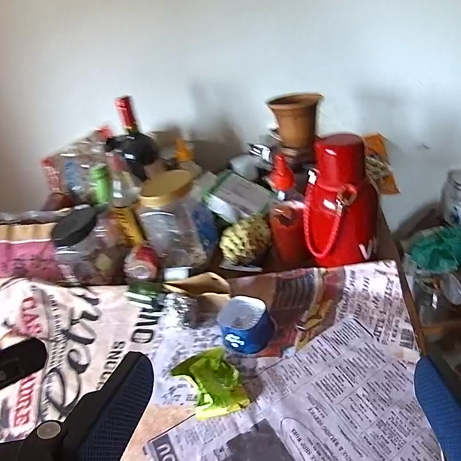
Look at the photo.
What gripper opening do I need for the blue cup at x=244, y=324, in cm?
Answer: 6.6 cm
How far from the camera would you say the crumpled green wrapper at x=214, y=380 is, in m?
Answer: 0.386 m
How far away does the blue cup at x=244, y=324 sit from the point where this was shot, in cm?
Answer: 41.7 cm
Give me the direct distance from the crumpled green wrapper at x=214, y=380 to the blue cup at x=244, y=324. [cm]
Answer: 7.7 cm
